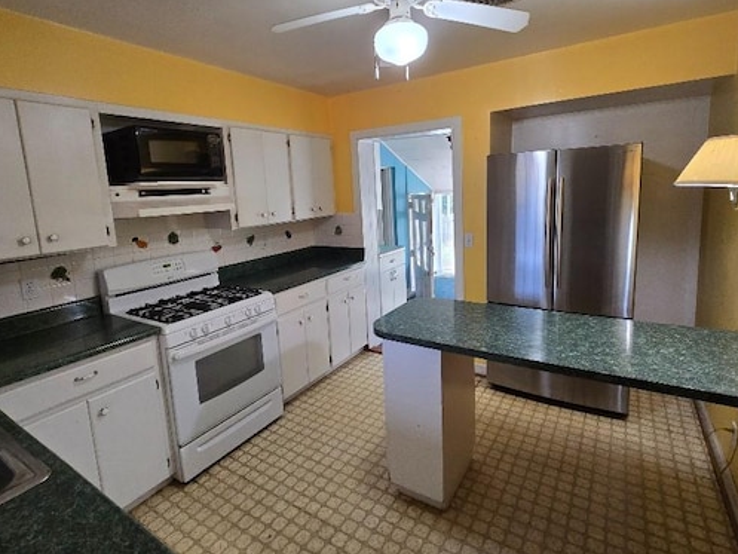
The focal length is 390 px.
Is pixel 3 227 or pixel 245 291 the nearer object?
pixel 3 227

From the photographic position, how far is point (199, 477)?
2.32 metres

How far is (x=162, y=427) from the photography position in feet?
7.05

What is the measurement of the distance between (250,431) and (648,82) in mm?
3273

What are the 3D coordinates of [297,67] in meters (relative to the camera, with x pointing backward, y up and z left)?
(-2.68, 1.49, 0.51)

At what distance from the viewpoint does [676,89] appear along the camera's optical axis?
240cm

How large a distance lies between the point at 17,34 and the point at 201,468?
238 centimetres

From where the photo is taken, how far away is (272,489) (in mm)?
2210

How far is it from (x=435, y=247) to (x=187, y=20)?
13.4 ft

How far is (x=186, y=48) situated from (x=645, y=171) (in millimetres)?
3275

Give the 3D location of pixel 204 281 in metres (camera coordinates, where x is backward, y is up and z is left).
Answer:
(-2.83, -0.02, 1.18)

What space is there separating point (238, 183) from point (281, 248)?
0.95 meters

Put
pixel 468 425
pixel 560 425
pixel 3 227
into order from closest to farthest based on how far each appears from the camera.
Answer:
pixel 3 227 < pixel 468 425 < pixel 560 425

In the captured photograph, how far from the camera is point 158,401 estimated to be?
6.94 feet

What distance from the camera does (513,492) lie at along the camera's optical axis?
6.89 ft

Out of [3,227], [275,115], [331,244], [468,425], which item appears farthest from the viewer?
[331,244]

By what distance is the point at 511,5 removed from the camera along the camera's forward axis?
6.11 ft

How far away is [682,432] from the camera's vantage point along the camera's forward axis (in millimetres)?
2494

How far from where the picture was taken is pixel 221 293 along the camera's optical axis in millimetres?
2689

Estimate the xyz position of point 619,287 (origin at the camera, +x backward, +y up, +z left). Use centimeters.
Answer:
(-248, -5, -158)

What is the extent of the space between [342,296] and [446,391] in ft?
5.64

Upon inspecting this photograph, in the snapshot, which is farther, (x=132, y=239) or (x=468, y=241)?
(x=468, y=241)

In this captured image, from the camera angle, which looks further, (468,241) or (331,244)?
(331,244)
